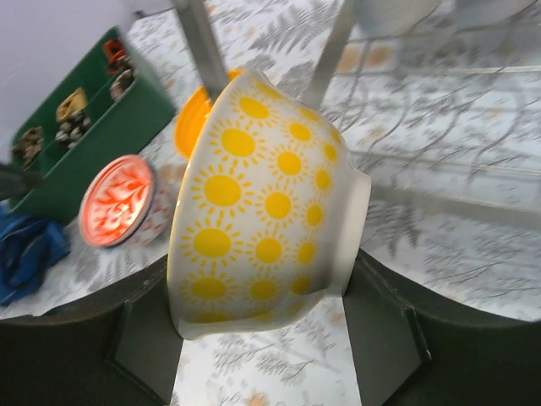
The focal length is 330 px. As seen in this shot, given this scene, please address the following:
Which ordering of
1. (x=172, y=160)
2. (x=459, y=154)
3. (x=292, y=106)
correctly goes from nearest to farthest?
1. (x=292, y=106)
2. (x=459, y=154)
3. (x=172, y=160)

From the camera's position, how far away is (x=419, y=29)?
0.349 meters

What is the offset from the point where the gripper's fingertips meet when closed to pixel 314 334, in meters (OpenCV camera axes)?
(0.039, 0.089, 0.132)

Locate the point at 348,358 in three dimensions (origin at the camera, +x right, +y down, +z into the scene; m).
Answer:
(0.061, 0.119, 0.260)

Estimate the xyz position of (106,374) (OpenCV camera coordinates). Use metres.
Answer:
(-0.034, 0.034, 0.067)

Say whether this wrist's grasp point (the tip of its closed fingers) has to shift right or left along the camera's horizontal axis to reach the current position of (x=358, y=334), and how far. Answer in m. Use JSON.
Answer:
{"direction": "right", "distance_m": 0.032}

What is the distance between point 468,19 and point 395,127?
10.3cm

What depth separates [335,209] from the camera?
11.6 centimetres

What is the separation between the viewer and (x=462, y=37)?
1.048ft

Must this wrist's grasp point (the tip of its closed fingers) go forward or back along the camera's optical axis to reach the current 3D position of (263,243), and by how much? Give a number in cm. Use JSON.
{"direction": "back", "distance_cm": 4.6}

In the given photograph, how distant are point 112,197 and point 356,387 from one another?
0.360 meters

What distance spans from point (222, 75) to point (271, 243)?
148mm

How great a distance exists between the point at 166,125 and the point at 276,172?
0.467 meters

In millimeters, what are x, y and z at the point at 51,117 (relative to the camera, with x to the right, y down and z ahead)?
(-415, -170, 623)

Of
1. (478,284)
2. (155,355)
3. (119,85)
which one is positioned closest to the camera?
(155,355)

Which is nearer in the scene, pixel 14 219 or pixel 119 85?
pixel 119 85

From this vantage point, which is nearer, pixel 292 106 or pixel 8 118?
pixel 292 106

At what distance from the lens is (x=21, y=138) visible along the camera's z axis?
627 mm

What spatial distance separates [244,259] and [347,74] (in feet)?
1.098

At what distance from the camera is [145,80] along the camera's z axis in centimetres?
47.1

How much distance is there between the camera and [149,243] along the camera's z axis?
1.429 feet

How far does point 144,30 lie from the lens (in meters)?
0.728

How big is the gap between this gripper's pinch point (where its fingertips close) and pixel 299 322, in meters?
0.167

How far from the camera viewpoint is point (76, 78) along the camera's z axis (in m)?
0.608

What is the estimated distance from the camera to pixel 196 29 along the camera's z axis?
0.196m

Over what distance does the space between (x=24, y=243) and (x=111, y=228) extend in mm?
207

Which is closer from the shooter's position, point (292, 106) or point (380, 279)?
point (380, 279)
